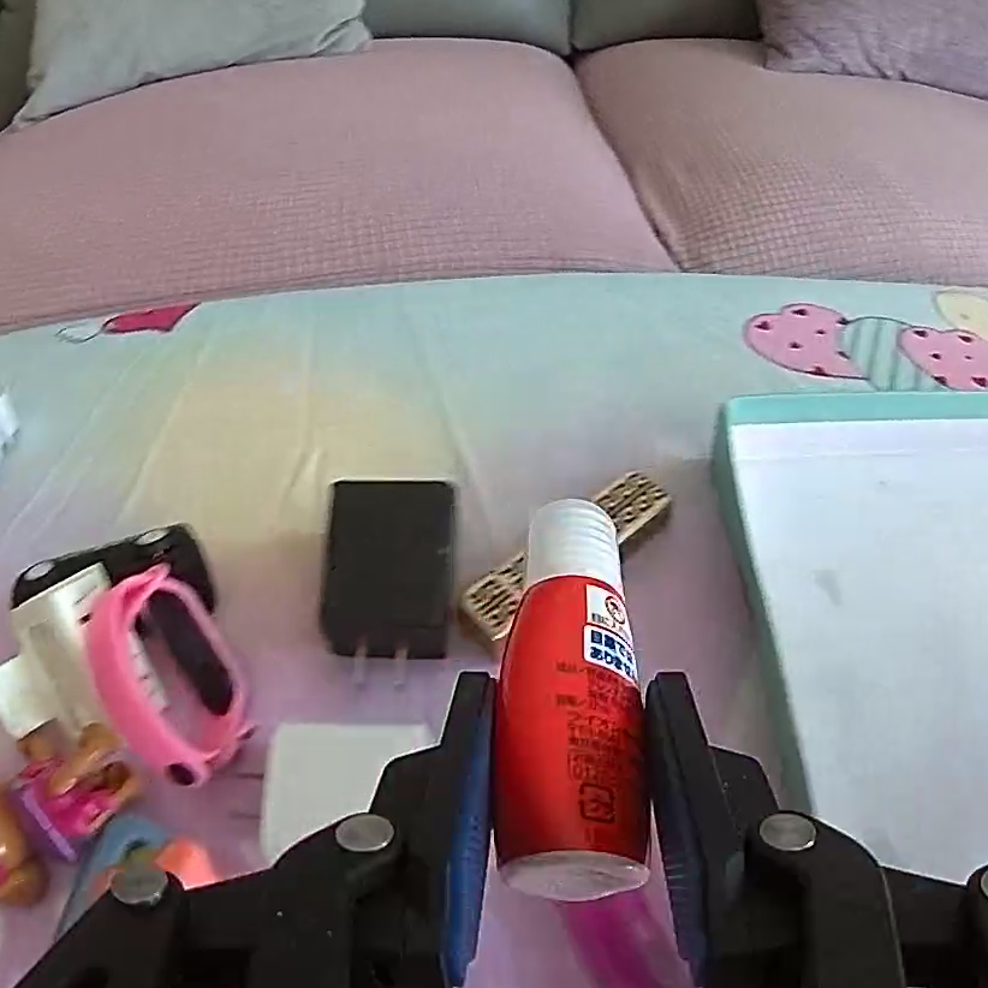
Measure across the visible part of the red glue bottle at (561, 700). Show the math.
True span ≈ 2.2 cm
Edge pixels: (497, 703), (641, 698)
Span in pixels = sqrt((641 - 497)^2 + (703 - 698)^2) = 144 px
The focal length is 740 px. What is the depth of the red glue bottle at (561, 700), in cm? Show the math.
Distance from the camera = focal length * true span / span in pixels = 740 * 2.2 / 144 = 11.3 cm
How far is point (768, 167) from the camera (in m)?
0.48
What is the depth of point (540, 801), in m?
0.10
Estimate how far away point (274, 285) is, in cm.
38.7
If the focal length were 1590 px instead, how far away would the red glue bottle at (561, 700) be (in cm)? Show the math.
Distance from the camera = focal length * true span / span in pixels = 1590 * 2.2 / 144 = 24.3 cm
